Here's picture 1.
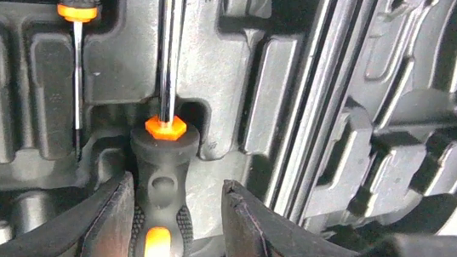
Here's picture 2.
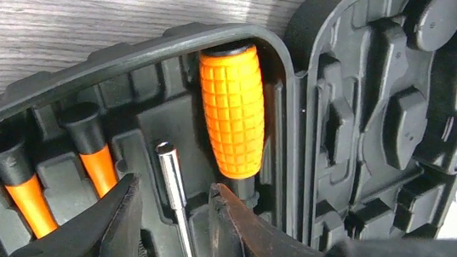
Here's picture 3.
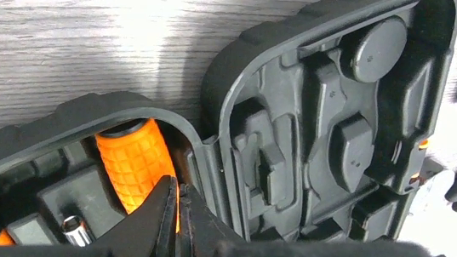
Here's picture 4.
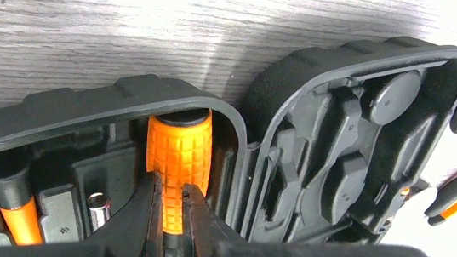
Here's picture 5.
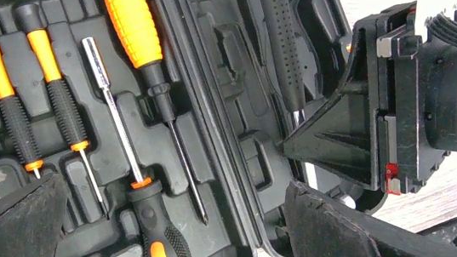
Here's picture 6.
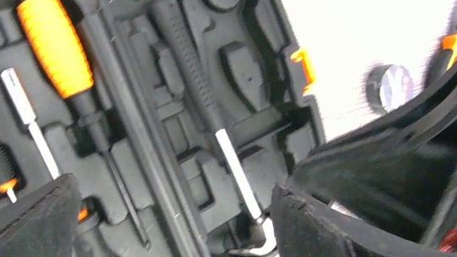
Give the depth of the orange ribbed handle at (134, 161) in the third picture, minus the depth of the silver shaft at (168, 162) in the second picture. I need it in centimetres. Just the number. -2.1
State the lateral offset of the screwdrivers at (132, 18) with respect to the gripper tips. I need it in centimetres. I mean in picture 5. left 2.9
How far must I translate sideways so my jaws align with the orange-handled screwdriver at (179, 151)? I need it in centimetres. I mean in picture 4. right 0.3
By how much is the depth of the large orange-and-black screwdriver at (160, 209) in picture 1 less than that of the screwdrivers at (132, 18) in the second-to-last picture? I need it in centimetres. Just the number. 9.9
